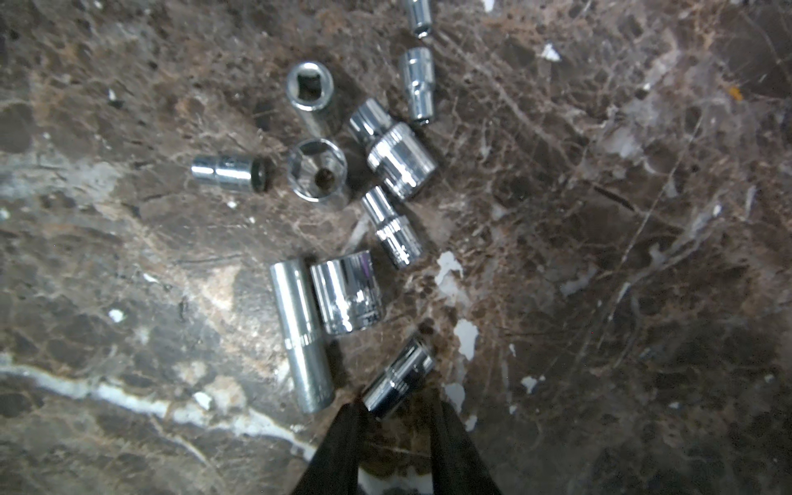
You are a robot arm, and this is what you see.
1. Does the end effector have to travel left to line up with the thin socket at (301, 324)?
yes
